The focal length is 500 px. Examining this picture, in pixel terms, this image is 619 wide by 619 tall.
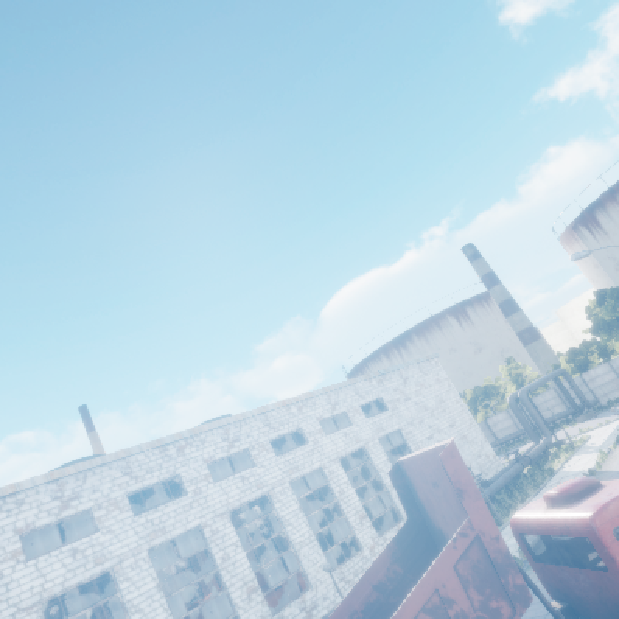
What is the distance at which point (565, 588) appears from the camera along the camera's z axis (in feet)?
32.5

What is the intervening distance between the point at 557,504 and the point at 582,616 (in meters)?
2.23

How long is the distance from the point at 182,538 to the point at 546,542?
3441cm

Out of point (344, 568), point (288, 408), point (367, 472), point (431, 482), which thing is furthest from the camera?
point (367, 472)

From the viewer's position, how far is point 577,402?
54.5 meters

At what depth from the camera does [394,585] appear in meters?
10.3

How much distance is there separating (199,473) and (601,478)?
20567 mm

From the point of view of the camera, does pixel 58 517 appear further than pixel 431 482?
Yes

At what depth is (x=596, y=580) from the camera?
8.95m

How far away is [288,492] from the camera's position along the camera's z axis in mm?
26441

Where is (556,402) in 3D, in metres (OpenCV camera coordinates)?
(26.22, 10.47, 55.63)

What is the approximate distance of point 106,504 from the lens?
785 inches

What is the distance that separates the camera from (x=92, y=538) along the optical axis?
1882 cm

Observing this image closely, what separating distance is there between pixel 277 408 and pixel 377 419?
8926 millimetres

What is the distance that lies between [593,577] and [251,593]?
675 inches

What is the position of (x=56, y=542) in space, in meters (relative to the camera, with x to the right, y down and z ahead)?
(-18.31, 16.98, 33.23)

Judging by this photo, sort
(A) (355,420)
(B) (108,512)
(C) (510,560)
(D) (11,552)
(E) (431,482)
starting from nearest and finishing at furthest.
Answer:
(C) (510,560), (E) (431,482), (D) (11,552), (B) (108,512), (A) (355,420)

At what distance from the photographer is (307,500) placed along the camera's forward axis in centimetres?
4336

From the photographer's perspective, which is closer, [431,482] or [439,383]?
[431,482]

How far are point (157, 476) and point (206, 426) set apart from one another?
3810mm

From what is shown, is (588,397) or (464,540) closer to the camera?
(464,540)

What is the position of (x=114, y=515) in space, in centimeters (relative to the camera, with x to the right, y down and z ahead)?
(-835, 889, 1988)

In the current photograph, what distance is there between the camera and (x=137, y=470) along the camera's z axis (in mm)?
21680
